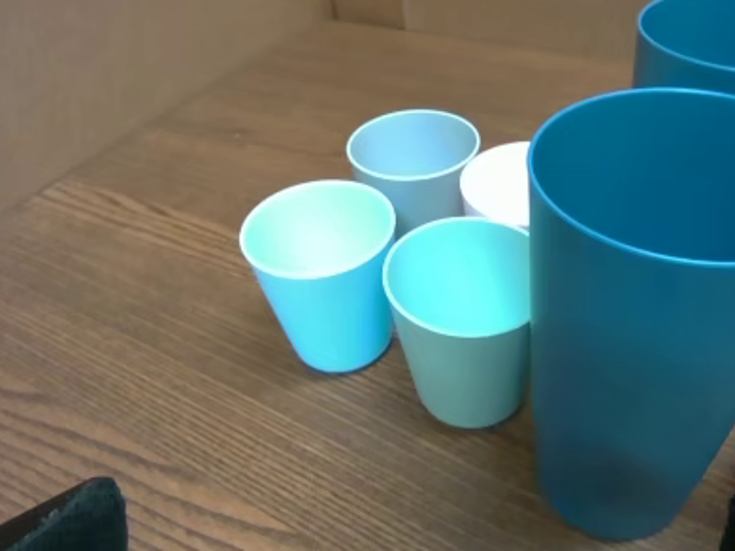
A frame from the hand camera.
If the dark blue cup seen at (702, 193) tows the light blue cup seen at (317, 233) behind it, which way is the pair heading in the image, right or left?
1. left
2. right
2
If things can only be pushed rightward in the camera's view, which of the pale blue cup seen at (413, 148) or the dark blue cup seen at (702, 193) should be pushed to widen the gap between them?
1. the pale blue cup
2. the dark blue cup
2
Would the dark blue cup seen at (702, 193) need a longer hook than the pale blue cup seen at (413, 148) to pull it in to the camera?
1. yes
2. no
2
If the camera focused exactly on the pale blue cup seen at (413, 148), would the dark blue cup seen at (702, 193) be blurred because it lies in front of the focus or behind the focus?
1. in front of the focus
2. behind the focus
1
